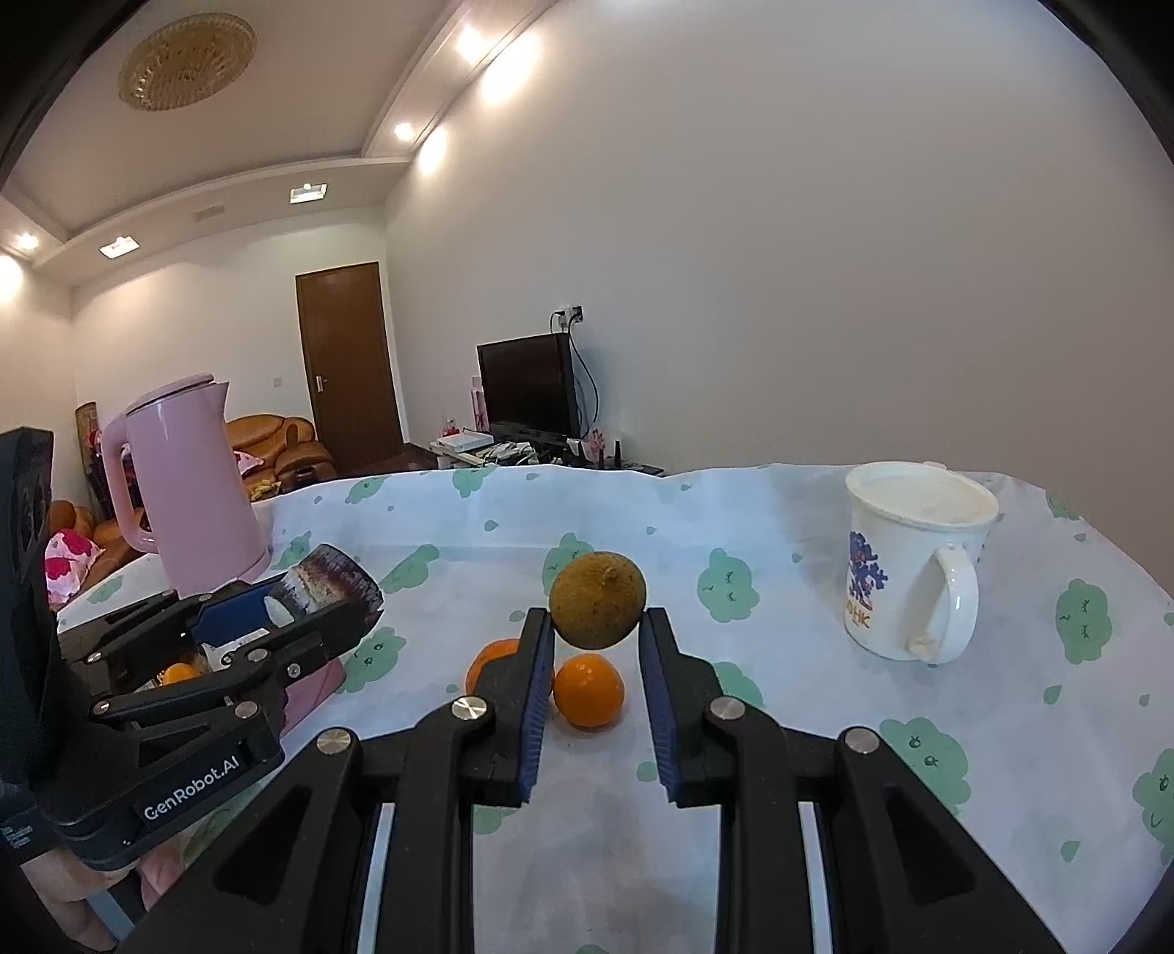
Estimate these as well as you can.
[request] If the photo were flipped vertically, which side would the mug be on, right or left? Return JSON.
[reply] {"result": "right"}
[request] Someone faces the lens and wants the round brownish-green fruit at (596, 594). Starting from the mug, which way should they reach, their left or right? Return JSON.
[reply] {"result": "right"}
